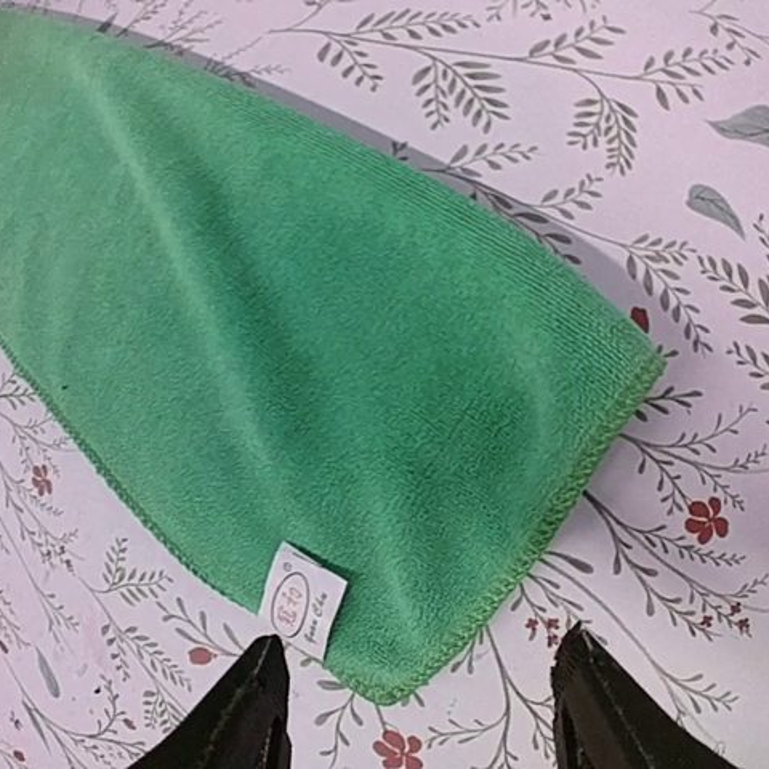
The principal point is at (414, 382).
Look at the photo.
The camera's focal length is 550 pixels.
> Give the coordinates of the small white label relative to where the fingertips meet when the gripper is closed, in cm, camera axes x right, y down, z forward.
-3.5, 1.3, 6.4
